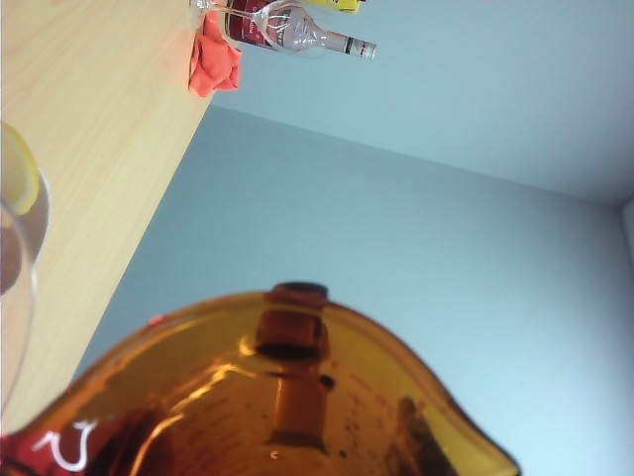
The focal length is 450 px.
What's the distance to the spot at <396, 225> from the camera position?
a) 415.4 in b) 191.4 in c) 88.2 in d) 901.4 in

c

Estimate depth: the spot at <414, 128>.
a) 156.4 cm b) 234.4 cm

b

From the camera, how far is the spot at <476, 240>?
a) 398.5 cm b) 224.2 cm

b

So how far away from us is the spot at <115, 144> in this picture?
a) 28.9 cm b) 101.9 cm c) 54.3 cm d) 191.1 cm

c

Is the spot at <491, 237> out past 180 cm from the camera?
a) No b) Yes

b

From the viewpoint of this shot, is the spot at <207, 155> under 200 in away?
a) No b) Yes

b

